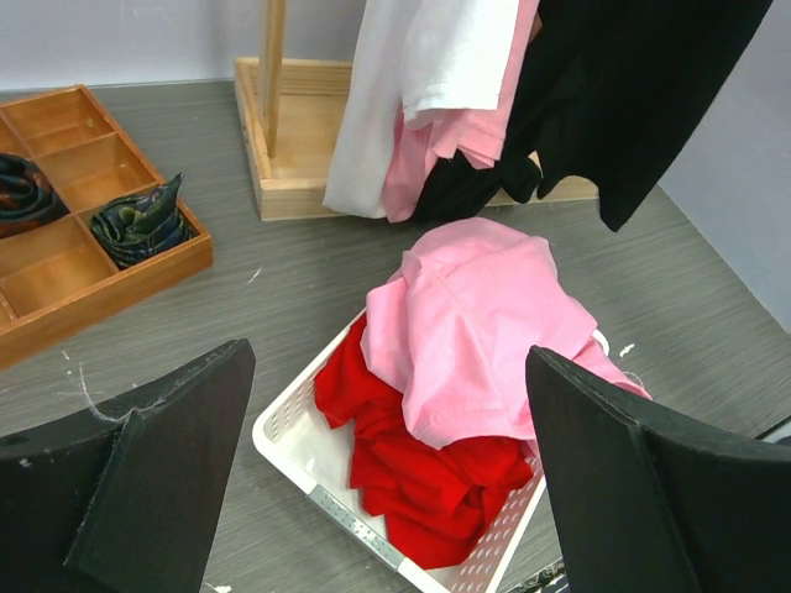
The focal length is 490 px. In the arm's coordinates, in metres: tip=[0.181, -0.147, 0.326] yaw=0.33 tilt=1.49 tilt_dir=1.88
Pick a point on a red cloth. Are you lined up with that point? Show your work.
Red cloth: pixel (440, 499)
Going straight down, the gripper lands at: (303, 526)
Offset right in the picture ≈ 0.102 m
Offset up in the picture ≈ 0.015 m
Picture right, in the arm's axes = (cos(yaw), sin(yaw)) = (cos(0.33), sin(0.33)) = (0.946, 0.324)
Picture up, in the arm's axes = (-sin(yaw), cos(yaw)) = (-0.324, 0.946)
Move = offset right * picture right + offset up * picture up = 0.102 * (0.946, 0.324) + 0.015 * (-0.324, 0.946) = (0.092, 0.047) m
Target = tip + move = (0.181, -0.147) + (0.092, 0.047) = (0.273, -0.100) m
Length of the move = sqrt(0.092^2 + 0.047^2) = 0.103 m
Lined up (within 0.02 m)? 0.103 >= 0.02, so no
